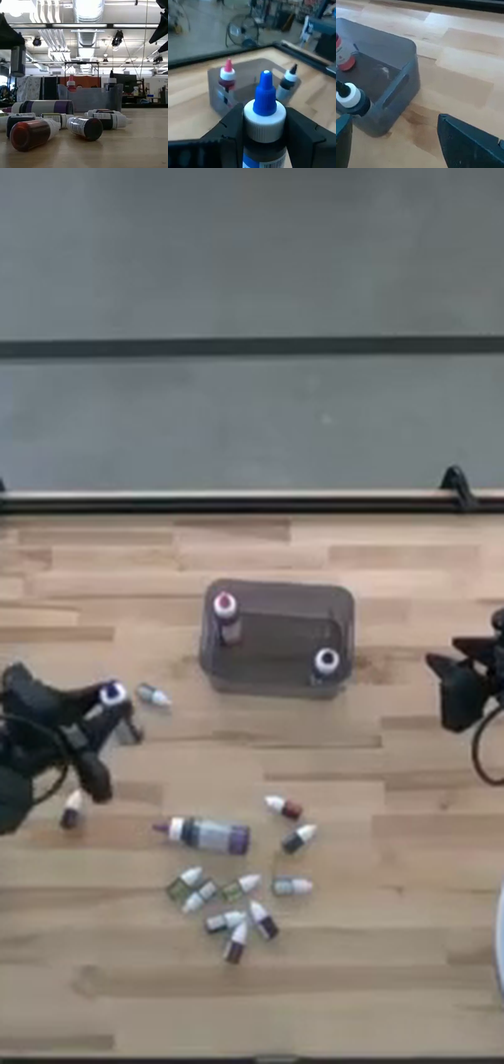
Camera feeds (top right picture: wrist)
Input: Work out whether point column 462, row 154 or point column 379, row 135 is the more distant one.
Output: Between point column 379, row 135 and point column 462, row 154, the one that lies farther from the camera is point column 379, row 135.
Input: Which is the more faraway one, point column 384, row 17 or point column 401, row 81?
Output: Between point column 384, row 17 and point column 401, row 81, the more distant from the lens is point column 384, row 17.
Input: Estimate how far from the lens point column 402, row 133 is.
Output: From where the picture was taken, point column 402, row 133 is about 30.5 cm away.
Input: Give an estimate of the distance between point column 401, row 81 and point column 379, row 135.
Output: A straight line from point column 401, row 81 to point column 379, row 135 would be 9.3 cm long.
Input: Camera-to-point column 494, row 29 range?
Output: Point column 494, row 29 is at a depth of 38.0 cm.
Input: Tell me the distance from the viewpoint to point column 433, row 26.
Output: Point column 433, row 26 sits 41.4 cm from the camera.
